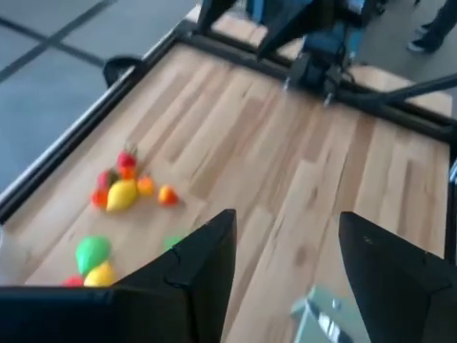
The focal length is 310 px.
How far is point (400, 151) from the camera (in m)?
0.698
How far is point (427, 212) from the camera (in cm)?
62.0
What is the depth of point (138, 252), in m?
0.505
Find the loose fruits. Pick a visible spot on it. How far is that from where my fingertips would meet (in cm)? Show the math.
Where the fingertips would meet: pixel (287, 228), depth ≈ 11.0 cm
Loose fruits: pixel (119, 191), depth ≈ 51.8 cm
Ahead = object depth - fingertip depth = 51.8 - 11.0 = 40.8 cm
Right of the fingertips ≈ -24.5 cm
Down from the fingertips ≈ 0.9 cm
Total distance = √(ahead² + right² + down²) = √(40.8² + (-24.5)² + 0.9²) = 47.6 cm
